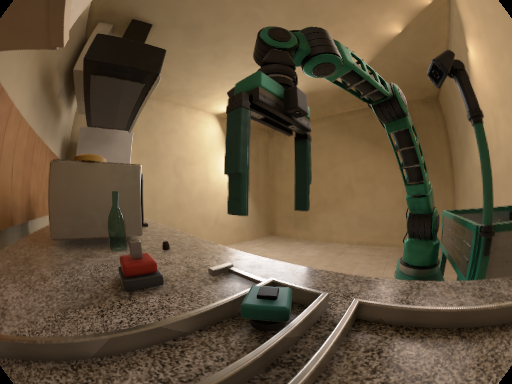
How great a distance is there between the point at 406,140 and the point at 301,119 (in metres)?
0.416

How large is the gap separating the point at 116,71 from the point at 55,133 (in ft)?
4.392

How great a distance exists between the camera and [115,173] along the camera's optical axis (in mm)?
594

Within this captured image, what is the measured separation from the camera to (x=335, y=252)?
320.8 cm

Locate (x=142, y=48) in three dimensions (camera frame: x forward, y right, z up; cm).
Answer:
(87.4, -81.1, 102.6)

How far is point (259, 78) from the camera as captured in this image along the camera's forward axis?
19.7 centimetres

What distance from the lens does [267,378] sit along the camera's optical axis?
0.118 metres

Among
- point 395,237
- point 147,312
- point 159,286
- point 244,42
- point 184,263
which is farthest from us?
point 395,237

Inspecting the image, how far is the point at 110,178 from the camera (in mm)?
578

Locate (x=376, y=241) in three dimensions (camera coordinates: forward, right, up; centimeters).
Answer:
(323.8, 251.7, -103.4)

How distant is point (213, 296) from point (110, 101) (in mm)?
1732

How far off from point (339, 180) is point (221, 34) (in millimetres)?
3580

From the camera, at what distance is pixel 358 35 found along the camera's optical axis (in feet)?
4.744

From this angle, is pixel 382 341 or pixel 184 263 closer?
pixel 382 341

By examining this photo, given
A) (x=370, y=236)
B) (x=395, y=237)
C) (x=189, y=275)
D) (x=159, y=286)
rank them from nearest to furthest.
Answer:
(x=159, y=286)
(x=189, y=275)
(x=395, y=237)
(x=370, y=236)

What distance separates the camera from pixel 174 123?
10.703 feet

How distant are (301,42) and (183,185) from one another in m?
3.502

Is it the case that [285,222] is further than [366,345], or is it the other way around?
[285,222]

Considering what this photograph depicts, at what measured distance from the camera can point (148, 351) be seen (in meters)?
0.135

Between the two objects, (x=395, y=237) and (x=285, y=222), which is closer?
(x=395, y=237)

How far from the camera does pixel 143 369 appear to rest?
105 millimetres

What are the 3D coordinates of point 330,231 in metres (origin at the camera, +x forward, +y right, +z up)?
(4.002, 1.719, -0.911)

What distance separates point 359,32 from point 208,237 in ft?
14.243
